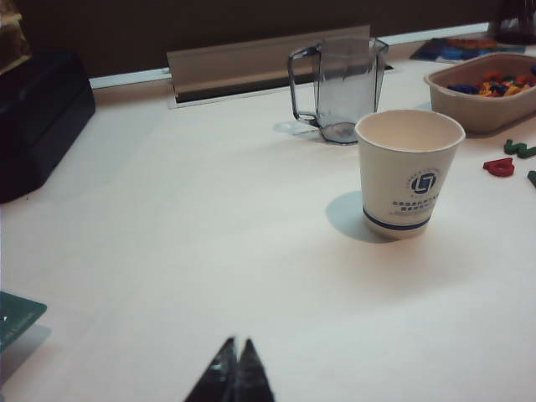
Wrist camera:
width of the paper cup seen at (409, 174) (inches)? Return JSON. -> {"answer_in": 2.5}
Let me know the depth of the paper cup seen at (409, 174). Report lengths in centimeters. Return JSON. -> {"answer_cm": 27.2}
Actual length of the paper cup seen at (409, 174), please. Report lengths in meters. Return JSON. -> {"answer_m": 0.101}
